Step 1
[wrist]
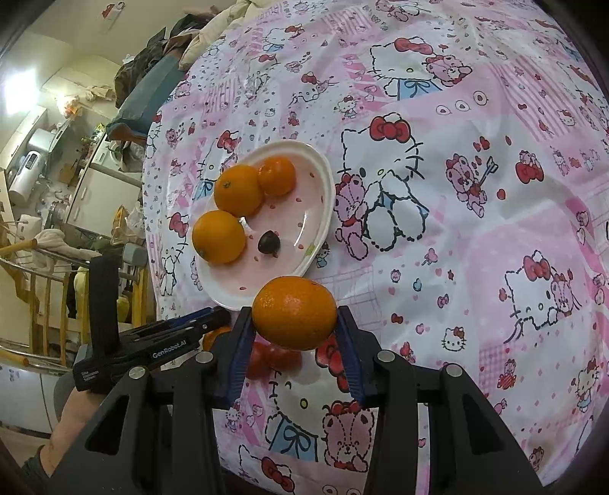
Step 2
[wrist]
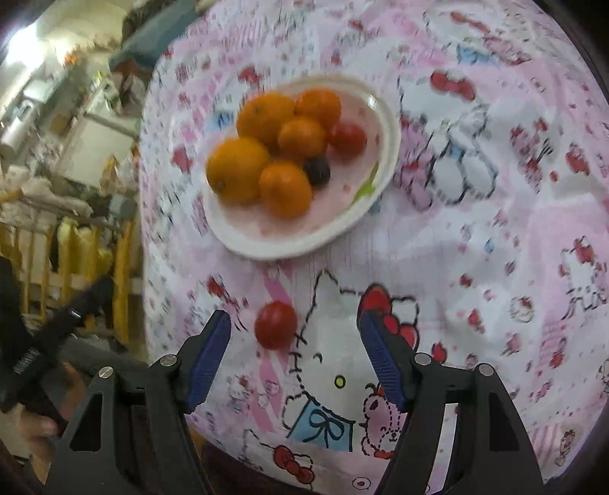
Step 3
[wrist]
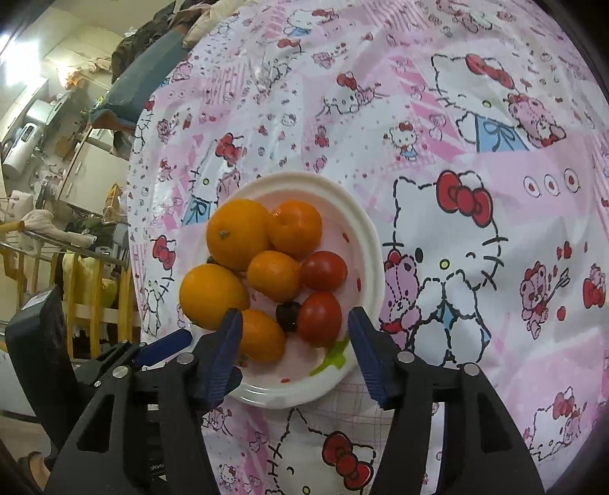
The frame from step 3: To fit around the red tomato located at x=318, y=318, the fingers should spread 1 inch.
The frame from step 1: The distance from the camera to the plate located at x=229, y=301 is 9 inches.
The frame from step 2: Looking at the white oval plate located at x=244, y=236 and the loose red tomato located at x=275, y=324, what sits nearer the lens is the loose red tomato.
